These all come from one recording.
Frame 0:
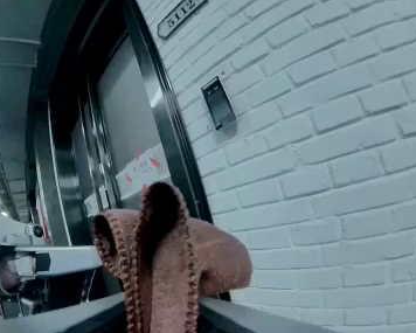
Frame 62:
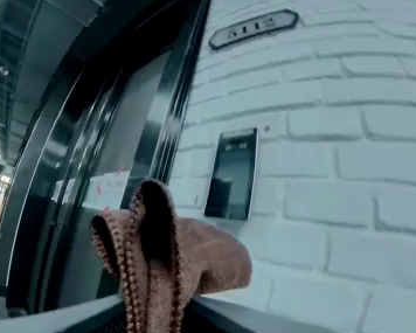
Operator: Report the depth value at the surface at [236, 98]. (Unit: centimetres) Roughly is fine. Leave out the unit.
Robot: 40
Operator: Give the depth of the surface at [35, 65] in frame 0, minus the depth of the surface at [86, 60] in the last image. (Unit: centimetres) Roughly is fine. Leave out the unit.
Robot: -78
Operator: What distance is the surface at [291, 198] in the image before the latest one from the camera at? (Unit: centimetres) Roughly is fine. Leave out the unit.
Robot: 46
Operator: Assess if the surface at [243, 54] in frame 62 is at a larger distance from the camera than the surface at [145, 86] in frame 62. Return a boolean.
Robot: false
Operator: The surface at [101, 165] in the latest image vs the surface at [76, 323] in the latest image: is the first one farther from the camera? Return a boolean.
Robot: true
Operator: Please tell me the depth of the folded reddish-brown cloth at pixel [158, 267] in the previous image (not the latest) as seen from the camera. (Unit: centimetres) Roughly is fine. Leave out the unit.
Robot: 7
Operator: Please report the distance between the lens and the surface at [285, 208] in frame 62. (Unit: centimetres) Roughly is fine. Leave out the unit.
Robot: 26
